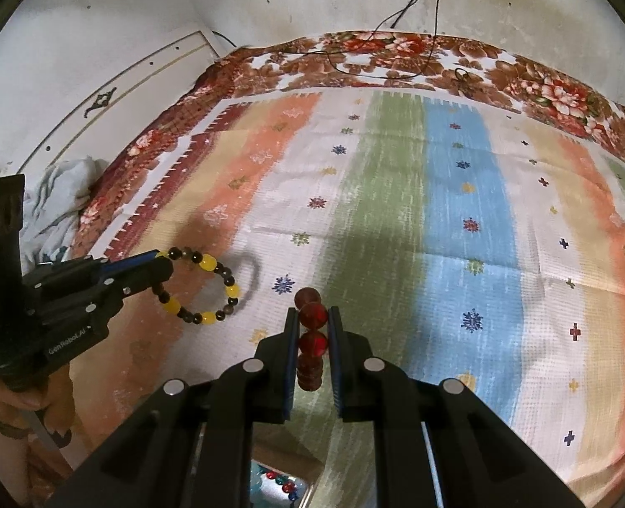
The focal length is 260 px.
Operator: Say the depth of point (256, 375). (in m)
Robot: approx. 0.073 m
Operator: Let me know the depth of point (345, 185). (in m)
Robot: approx. 0.326 m
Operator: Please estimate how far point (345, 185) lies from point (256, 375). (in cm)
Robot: approx. 28.9 cm
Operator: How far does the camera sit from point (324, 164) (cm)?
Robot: approx. 35.7 cm
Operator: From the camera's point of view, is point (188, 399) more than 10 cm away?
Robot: no
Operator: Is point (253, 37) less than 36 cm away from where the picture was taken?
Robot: no
